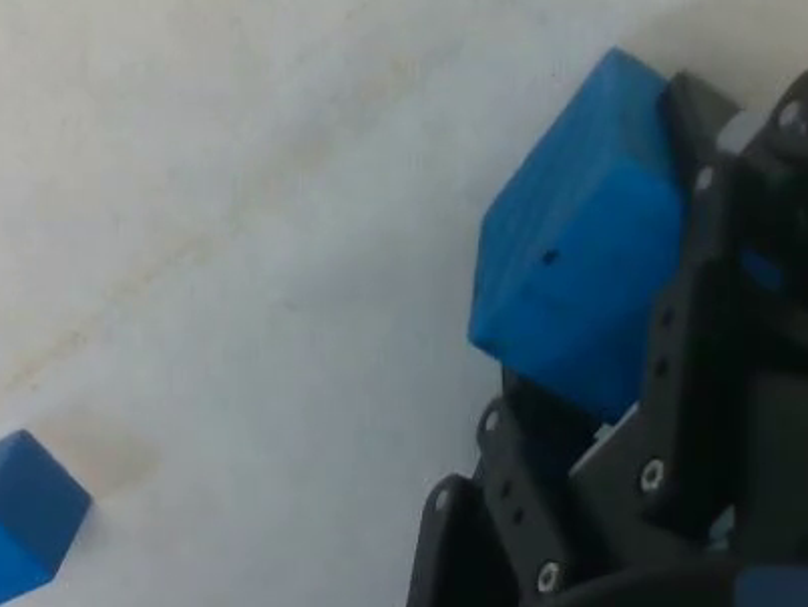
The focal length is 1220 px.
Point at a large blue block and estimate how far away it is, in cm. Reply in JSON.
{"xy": [581, 236], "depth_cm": 21.8}
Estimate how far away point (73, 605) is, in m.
0.36
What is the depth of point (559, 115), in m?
0.25
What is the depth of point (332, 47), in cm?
25.3
